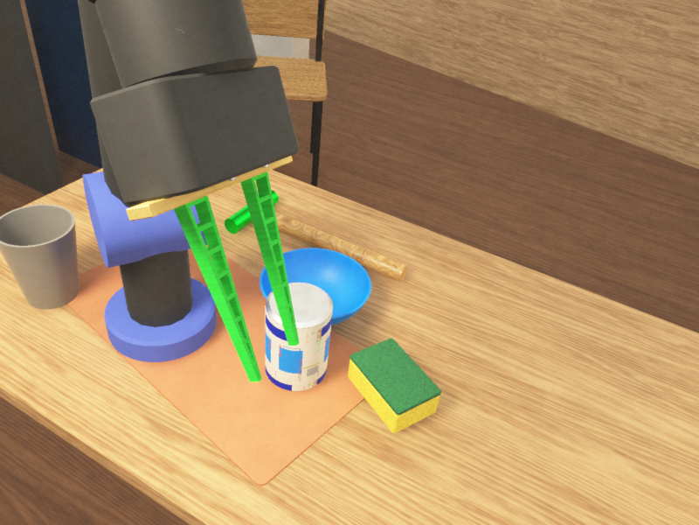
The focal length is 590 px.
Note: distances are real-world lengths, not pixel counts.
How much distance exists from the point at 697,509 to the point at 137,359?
636 mm

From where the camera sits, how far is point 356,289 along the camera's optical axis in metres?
0.813

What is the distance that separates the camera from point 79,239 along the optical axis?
881 mm

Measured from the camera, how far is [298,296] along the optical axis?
0.655 meters

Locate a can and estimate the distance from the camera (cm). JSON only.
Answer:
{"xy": [313, 335], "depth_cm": 63.4}

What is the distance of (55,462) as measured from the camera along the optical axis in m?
1.502

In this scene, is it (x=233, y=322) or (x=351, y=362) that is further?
(x=351, y=362)

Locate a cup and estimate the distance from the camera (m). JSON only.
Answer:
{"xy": [45, 262], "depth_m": 0.704}

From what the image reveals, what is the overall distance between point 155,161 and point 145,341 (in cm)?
45.4

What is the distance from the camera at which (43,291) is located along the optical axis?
73.4 cm

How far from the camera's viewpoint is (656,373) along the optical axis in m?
0.771

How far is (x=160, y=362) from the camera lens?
0.704 meters

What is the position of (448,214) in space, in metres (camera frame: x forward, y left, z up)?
(2.608, -0.438, 0.210)

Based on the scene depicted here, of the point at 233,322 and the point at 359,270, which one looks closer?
the point at 233,322

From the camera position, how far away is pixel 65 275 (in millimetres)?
739

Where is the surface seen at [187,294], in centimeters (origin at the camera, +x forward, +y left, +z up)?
(70.8, 19.4, -3.8)

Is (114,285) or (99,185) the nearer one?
(99,185)

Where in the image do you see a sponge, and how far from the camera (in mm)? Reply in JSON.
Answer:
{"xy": [393, 384], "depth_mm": 660}

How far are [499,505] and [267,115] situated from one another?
469 millimetres

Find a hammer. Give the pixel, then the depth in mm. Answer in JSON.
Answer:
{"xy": [322, 241], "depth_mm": 900}

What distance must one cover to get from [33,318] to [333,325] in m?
0.379
